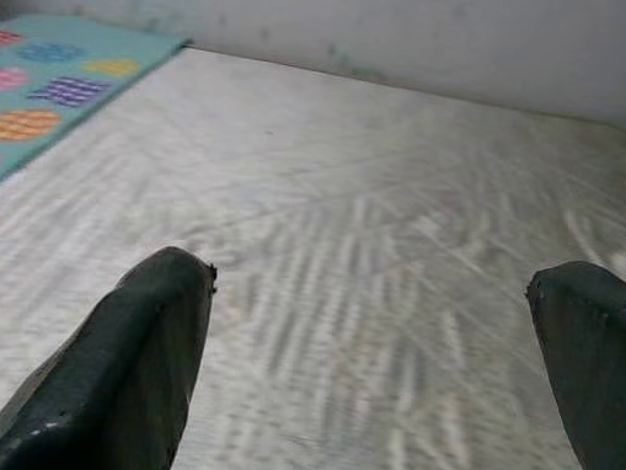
The z-distance from the camera to pixel (46, 220) is 71.2 centimetres.
Depth-wise, of pixel (69, 73) and pixel (586, 256), the nearer is pixel (586, 256).
The estimated depth of pixel (386, 319) from the camera is 63.5 centimetres.
The 3D distance between pixel (586, 256) and pixel (69, 73) comes to 109.1 centimetres.
Taking depth into account, pixel (46, 220) and pixel (46, 90) are 44.9 centimetres apart.
From the viewpoint of this photo, pixel (289, 213) is 80.0 centimetres away.
Pixel (460, 122) appears at a camera distance of 121.4 centimetres.
In the real scene, pixel (289, 213) and pixel (386, 319) are separated by 25.3 centimetres, point to point.
